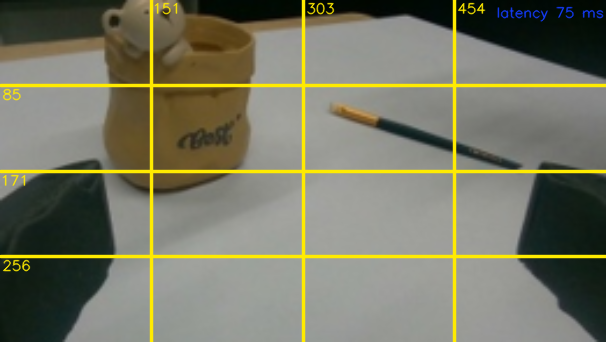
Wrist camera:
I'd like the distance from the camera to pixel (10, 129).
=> 267 millimeters
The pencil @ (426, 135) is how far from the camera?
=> 333 millimeters
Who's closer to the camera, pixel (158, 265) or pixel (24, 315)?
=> Pixel (24, 315)
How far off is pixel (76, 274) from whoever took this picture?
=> 71 millimeters
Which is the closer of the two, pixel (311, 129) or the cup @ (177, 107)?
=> The cup @ (177, 107)
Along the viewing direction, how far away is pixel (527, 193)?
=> 288 millimeters
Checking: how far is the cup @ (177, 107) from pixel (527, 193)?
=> 232 millimeters
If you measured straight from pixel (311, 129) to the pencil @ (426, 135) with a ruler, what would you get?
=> 89 millimeters
